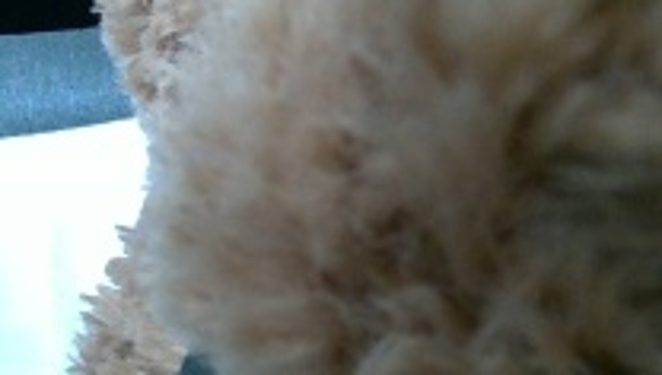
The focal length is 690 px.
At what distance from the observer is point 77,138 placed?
1.789 ft

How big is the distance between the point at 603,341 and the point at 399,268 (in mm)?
18

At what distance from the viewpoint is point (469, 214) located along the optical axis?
6.1 cm

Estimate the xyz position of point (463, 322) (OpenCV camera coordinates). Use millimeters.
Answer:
(12, 12, 62)

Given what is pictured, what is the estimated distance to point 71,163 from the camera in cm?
53.1

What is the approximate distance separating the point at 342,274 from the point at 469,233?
1.3 centimetres

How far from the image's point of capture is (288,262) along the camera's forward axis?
6.9 centimetres

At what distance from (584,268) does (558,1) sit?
0.072 ft

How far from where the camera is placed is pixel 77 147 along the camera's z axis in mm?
540

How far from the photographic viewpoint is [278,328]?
0.069m

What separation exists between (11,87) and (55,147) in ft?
3.262

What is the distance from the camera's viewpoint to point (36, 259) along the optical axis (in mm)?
485

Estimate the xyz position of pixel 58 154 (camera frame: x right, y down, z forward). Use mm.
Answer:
(-212, -26, 535)

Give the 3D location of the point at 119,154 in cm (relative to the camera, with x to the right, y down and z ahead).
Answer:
(-16.6, -2.6, 53.9)

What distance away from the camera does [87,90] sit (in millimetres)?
1400

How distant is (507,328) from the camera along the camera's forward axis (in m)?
0.060
